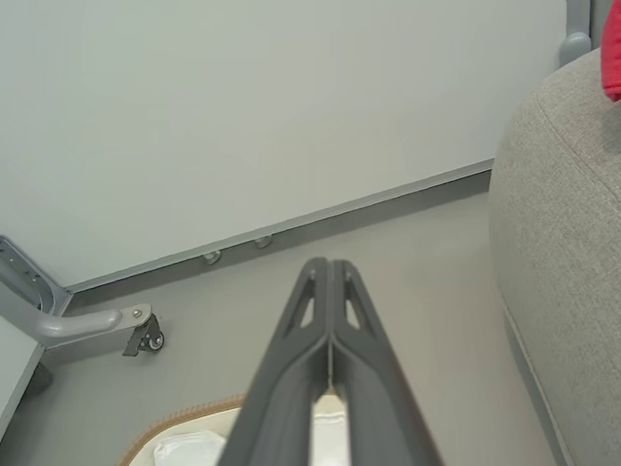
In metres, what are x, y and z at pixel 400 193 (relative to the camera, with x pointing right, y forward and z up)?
(0.152, 0.737, 0.065)

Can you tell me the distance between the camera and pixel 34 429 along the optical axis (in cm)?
73.3

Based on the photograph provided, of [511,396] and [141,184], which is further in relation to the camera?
[141,184]

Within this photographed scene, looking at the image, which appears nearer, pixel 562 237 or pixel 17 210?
pixel 562 237

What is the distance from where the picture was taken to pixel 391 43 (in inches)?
22.86

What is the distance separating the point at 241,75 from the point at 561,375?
515mm

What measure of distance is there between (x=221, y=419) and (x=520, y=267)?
0.33 metres

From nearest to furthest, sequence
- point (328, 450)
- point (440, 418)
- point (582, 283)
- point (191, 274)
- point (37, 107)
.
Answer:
point (582, 283), point (328, 450), point (440, 418), point (37, 107), point (191, 274)

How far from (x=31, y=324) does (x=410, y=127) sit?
27.45 inches

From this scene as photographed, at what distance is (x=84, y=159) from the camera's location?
2.229 feet

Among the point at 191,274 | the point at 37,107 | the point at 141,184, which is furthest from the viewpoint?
the point at 191,274

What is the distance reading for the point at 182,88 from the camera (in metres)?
0.61

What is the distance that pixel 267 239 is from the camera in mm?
854

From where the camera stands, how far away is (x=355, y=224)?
2.664 feet

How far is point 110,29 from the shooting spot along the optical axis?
0.56 m

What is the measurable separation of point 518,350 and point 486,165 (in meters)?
0.31

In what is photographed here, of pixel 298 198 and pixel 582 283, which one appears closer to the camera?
pixel 582 283

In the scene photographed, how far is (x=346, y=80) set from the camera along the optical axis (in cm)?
61.1

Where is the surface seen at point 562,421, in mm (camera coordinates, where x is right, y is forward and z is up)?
(193, 327, -145)

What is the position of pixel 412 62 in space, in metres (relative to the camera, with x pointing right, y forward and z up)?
(0.141, 0.596, 0.232)

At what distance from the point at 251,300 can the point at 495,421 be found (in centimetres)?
43.1

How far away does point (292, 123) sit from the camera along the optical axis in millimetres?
650

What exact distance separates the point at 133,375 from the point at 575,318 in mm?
695
